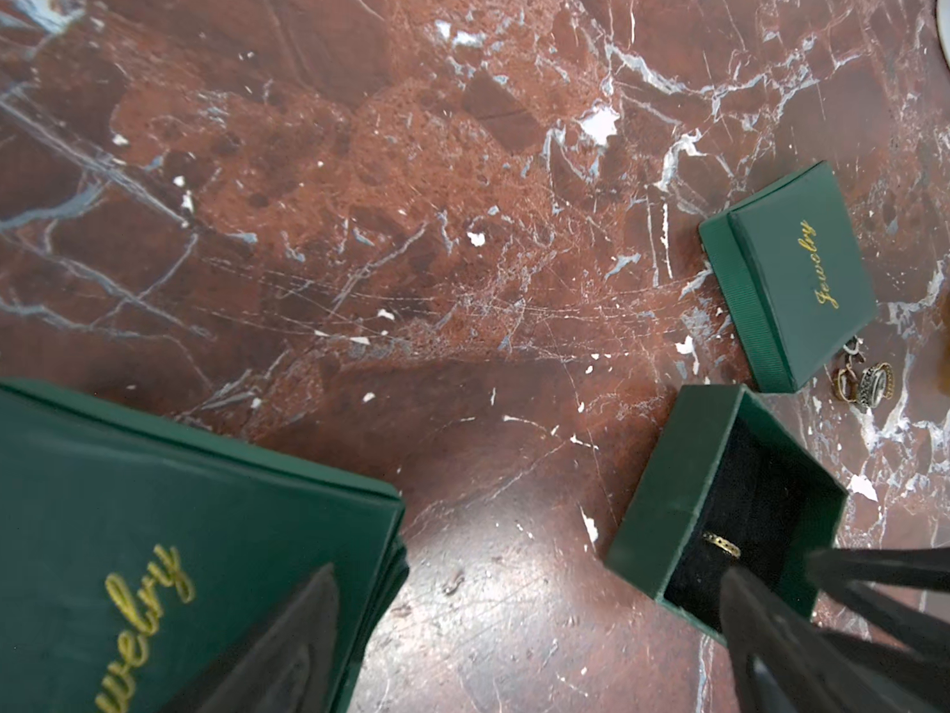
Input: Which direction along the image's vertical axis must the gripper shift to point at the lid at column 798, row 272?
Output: up
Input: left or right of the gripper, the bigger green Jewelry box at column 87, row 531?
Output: left
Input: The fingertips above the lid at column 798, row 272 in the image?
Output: no
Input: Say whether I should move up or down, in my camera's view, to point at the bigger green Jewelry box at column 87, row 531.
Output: up
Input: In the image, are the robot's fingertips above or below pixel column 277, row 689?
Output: above
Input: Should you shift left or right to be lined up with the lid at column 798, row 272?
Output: right
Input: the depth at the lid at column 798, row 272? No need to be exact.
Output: 205 millimeters
